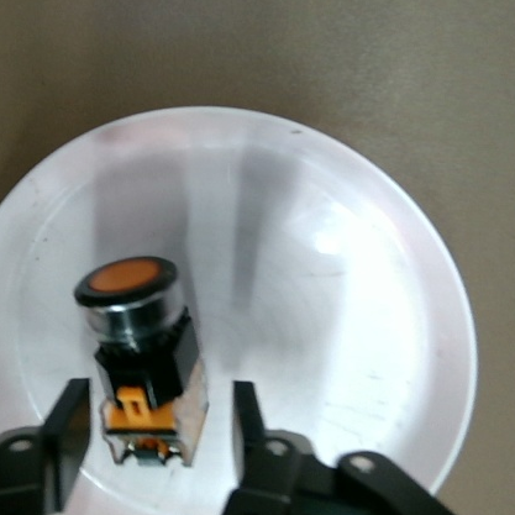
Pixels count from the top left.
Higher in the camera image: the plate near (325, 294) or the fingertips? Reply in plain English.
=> The plate near (325, 294) is higher in the camera image.
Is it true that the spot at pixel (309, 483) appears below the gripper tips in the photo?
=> Yes.
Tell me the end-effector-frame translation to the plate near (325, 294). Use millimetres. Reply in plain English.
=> Shift 59mm to the right, 36mm up and 17mm forward.
